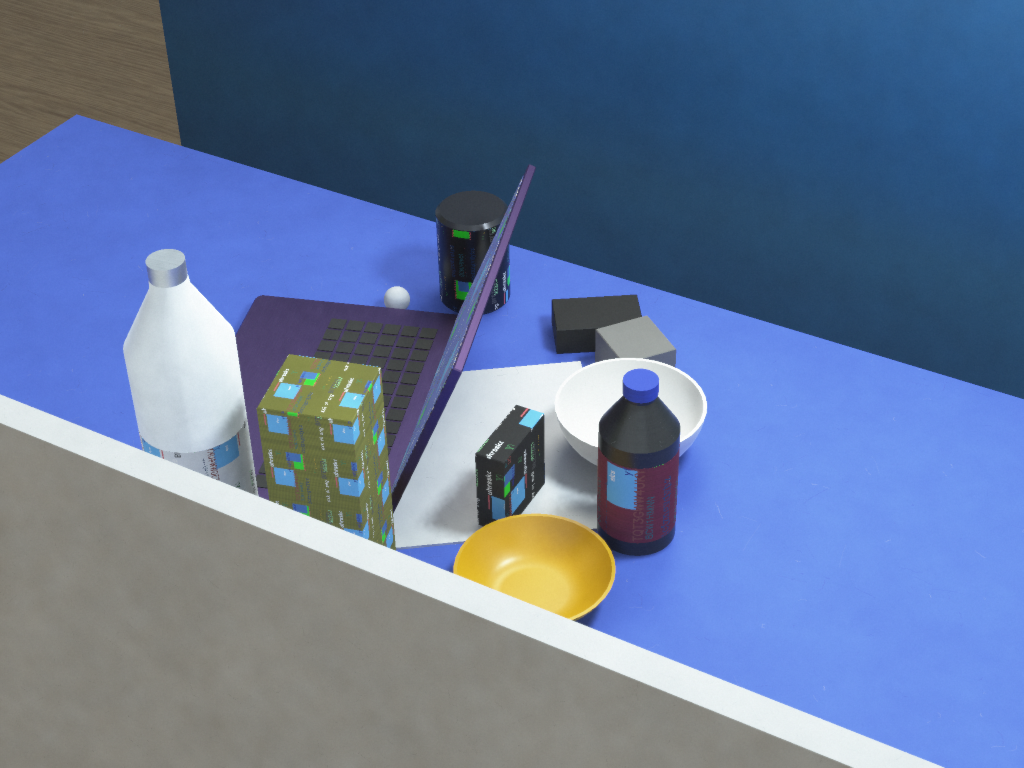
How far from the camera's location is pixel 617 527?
149.3 centimetres

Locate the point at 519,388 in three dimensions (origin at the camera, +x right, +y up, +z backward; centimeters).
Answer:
(0.7, -0.4, -169.6)

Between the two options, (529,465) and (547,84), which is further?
(547,84)

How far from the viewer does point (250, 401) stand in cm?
166.8

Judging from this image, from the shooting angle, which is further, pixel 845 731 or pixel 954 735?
pixel 954 735

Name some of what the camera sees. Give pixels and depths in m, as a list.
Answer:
- box (588,318): 1.738 m

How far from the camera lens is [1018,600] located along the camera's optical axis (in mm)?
1459

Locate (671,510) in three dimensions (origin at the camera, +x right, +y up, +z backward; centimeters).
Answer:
(13.7, -10.9, -149.4)

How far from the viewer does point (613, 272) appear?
210.4 centimetres

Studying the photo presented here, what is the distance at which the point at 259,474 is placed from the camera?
1583mm

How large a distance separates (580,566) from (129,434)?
46.8cm

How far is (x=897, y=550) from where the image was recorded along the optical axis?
1.509 m

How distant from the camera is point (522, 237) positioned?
214.8 centimetres

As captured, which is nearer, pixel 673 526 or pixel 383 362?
pixel 673 526

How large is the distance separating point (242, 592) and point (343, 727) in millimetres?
100

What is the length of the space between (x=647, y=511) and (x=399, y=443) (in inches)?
10.43

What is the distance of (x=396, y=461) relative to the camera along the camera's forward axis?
1594 mm

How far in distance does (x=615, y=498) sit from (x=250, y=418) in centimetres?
38.3
